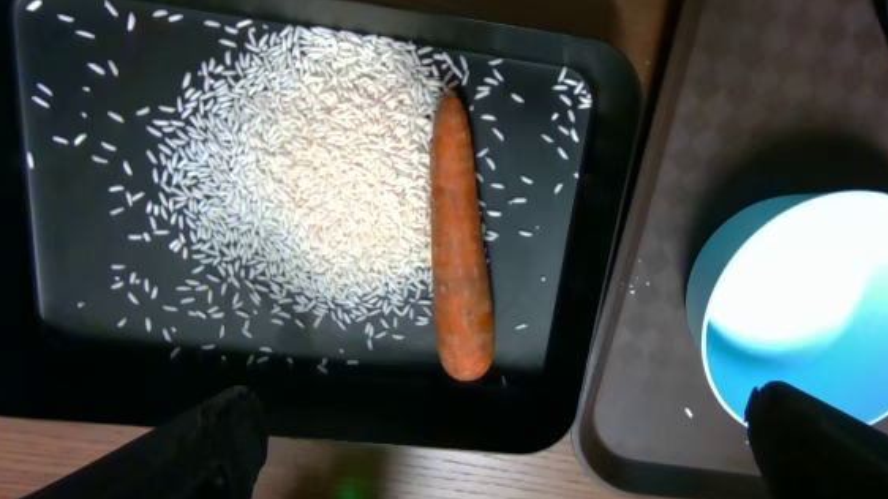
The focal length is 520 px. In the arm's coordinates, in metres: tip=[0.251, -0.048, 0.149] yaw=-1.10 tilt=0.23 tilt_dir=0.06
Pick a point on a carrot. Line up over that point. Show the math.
Carrot: pixel (462, 299)
Where the gripper would land: (472, 232)
Offset right in the picture: about -0.005 m
Offset up in the picture: about -0.029 m
Picture right, in the arm's axes = (cos(yaw), sin(yaw)) = (cos(-1.10), sin(-1.10)) = (0.454, -0.891)
Picture up, in the arm's axes = (-sin(yaw), cos(yaw)) = (0.891, 0.454)
Move = offset right * picture right + offset up * picture up = -0.005 * (0.454, -0.891) + (-0.029) * (0.891, 0.454) = (-0.028, -0.009) m
Target = tip + move = (0.251, -0.048) + (-0.028, -0.009) = (0.223, -0.057) m
Length of the move = sqrt((-0.028)^2 + (-0.009)^2) = 0.029 m
Lined up before moving (within 0.02 m)? 0.029 >= 0.02, so no
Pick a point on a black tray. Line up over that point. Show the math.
Black tray: pixel (73, 373)
Where the gripper would land: (472, 232)
Offset right in the picture: about -0.192 m
Offset up in the picture: about -0.074 m
Picture right, in the arm's axes = (cos(yaw), sin(yaw)) = (cos(-1.10), sin(-1.10)) = (0.454, -0.891)
Picture up, in the arm's axes = (-sin(yaw), cos(yaw)) = (0.891, 0.454)
Move = offset right * picture right + offset up * picture up = -0.192 * (0.454, -0.891) + (-0.074) * (0.891, 0.454) = (-0.153, 0.137) m
Target = tip + move = (0.251, -0.048) + (-0.153, 0.137) = (0.098, 0.089) m
Length of the move = sqrt((-0.153)^2 + 0.137^2) = 0.205 m
Lined up before moving (within 0.02 m)? 0.205 >= 0.02, so no
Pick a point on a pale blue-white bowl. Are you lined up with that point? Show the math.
Pale blue-white bowl: pixel (824, 294)
Where the gripper would land: (472, 232)
Offset right in the picture: about 0.184 m
Offset up in the picture: about -0.039 m
Picture right, in the arm's axes = (cos(yaw), sin(yaw)) = (cos(-1.10), sin(-1.10)) = (0.454, -0.891)
Picture up, in the arm's axes = (-sin(yaw), cos(yaw)) = (0.891, 0.454)
Move = offset right * picture right + offset up * picture up = 0.184 * (0.454, -0.891) + (-0.039) * (0.891, 0.454) = (0.049, -0.182) m
Target = tip + move = (0.251, -0.048) + (0.049, -0.182) = (0.300, -0.230) m
Length of the move = sqrt(0.049^2 + (-0.182)^2) = 0.188 m
Lined up (within 0.02 m)? 0.188 >= 0.02, so no
